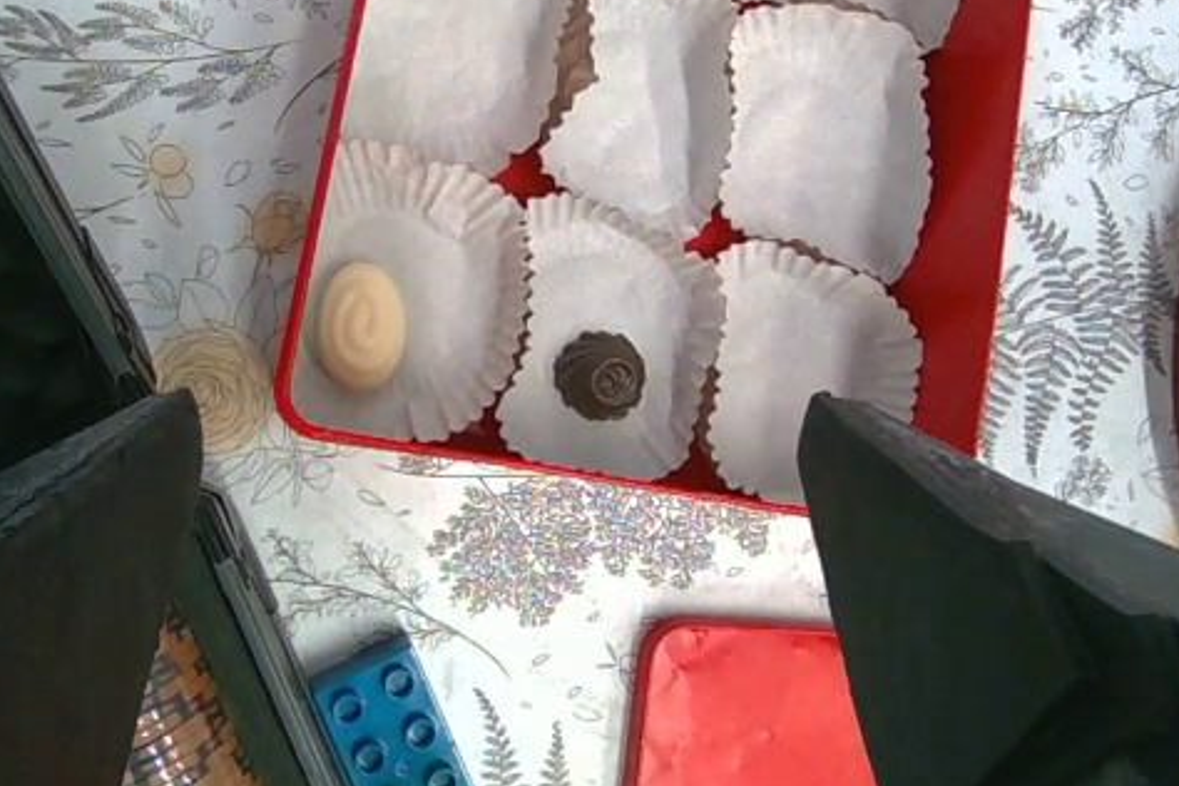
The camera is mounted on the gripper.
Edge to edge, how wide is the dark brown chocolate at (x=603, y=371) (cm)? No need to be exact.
Somewhere near 3 centimetres.
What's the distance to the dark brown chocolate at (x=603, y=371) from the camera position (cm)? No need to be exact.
The camera is 33 centimetres from the dark brown chocolate at (x=603, y=371).
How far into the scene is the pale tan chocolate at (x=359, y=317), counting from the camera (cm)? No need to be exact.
It's about 32 centimetres away.
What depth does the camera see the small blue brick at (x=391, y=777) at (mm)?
About 310 millimetres from the camera.
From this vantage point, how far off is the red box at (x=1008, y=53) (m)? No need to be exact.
The red box at (x=1008, y=53) sits about 0.33 metres away.
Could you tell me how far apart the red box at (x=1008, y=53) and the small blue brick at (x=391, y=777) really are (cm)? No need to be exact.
Approximately 29 centimetres.
